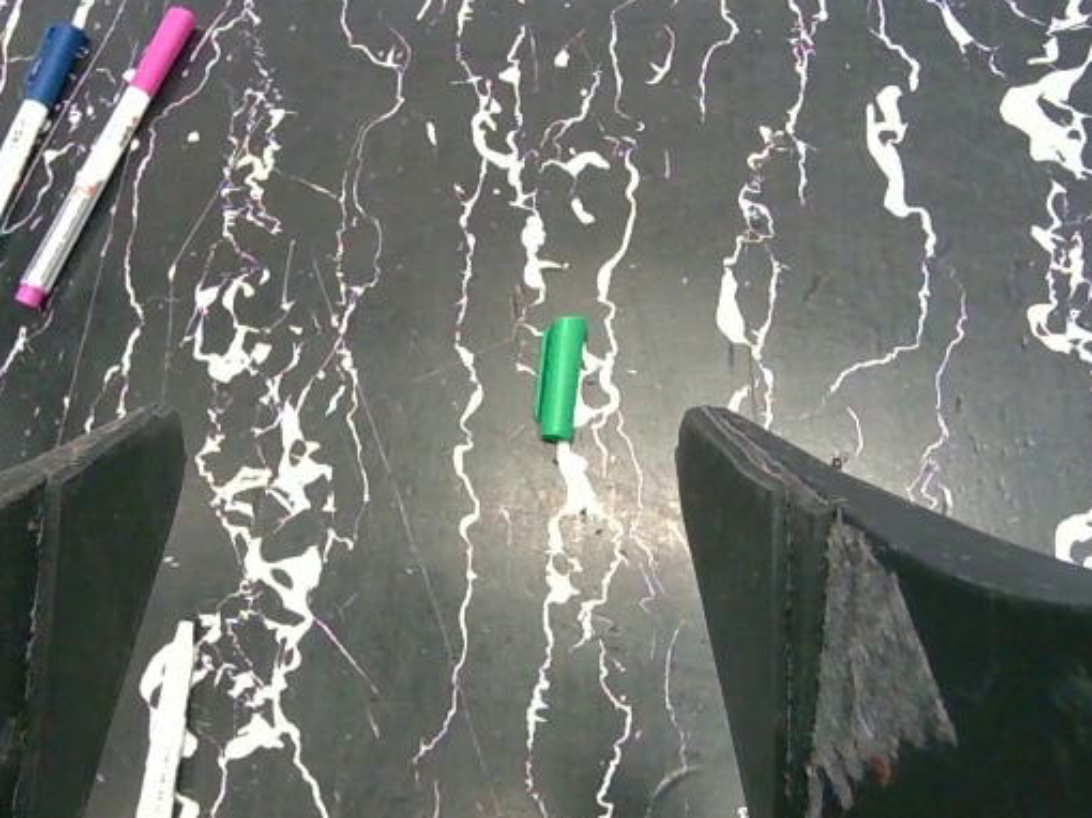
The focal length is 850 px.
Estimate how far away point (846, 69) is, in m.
0.31
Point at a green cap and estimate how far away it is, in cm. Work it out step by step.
Location: (562, 377)
Edges: (549, 442), (567, 315)
Span in the image = √((567 − 549)² + (442 − 315)²) = 128 px
Real span ≈ 4.3 cm
Depth = focal length × real span / span in the image = 850 × 4.3 / 128 = 28.6 cm
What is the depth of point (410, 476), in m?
0.29
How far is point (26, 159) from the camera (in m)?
0.36
